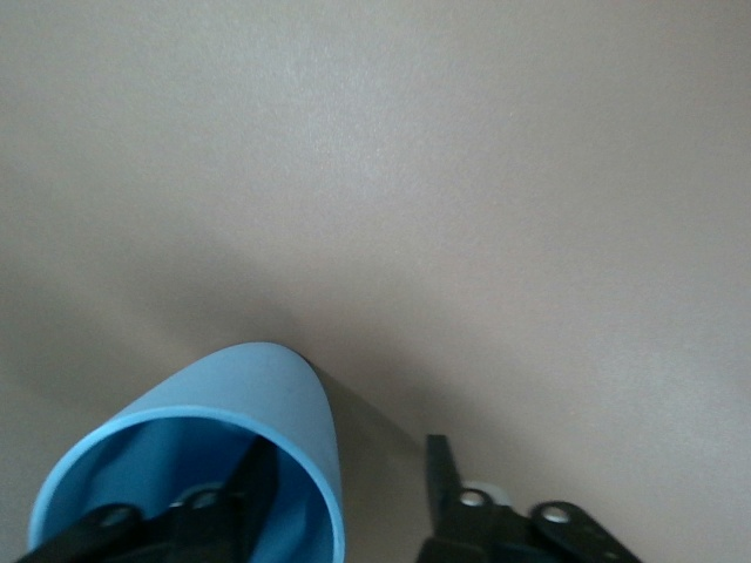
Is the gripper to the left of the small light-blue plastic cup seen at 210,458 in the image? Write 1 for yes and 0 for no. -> 0
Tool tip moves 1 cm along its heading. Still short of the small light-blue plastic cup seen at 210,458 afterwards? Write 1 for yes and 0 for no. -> 1
